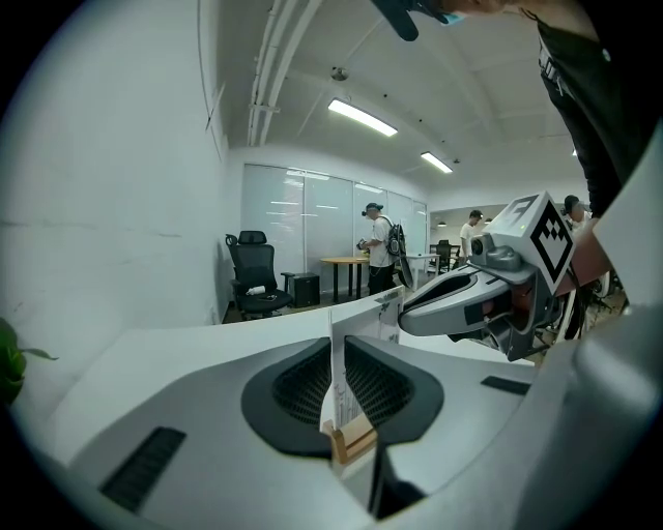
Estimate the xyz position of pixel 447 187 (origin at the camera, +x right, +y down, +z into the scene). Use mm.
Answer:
(3577, -2415, 4010)

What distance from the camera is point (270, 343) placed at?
15.11 inches

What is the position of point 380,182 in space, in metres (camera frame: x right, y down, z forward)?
(1.143, -1.976, 3.447)

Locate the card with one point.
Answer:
[337,357]

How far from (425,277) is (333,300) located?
299.4 cm

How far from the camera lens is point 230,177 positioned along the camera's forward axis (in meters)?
2.000

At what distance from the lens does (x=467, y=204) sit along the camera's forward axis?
11.856ft

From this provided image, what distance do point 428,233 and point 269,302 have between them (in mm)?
5254

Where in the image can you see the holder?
[351,441]

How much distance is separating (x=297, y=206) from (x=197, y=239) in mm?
1830

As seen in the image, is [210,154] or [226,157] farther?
[226,157]

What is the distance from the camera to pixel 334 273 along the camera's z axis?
264.6 centimetres

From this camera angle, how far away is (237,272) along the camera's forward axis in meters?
1.625

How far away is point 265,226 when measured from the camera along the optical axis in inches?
94.48

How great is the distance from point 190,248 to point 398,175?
4.588m

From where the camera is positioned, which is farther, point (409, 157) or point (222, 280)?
point (409, 157)

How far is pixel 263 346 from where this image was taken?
1.201 ft

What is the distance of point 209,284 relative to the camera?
1346 mm

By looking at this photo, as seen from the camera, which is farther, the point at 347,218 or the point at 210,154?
the point at 347,218
